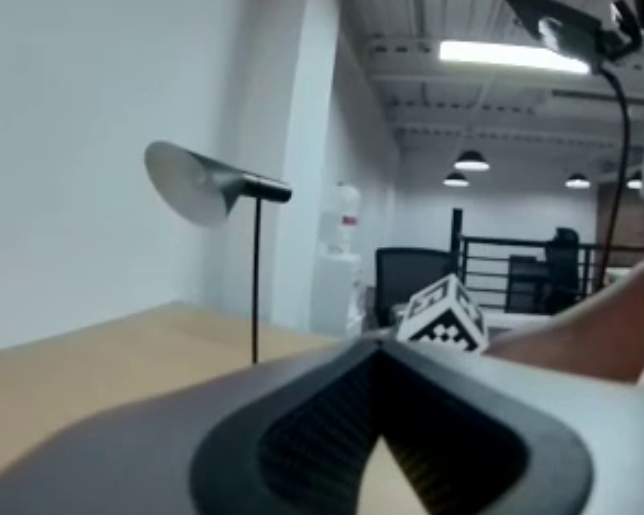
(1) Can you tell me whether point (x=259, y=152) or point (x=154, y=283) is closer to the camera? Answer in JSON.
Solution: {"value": "point (x=154, y=283)"}
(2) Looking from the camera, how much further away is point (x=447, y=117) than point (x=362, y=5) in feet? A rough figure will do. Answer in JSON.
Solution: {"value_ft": 5}
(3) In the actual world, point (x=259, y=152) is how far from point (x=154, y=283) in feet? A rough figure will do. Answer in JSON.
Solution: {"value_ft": 2}
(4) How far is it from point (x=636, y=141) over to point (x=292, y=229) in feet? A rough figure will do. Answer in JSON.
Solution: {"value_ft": 15}
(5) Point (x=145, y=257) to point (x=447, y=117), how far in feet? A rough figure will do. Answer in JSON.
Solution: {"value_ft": 12}
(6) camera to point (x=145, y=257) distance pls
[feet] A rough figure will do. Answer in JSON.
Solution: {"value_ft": 3}
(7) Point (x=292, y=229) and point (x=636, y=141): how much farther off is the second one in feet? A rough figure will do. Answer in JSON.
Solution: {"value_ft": 5}
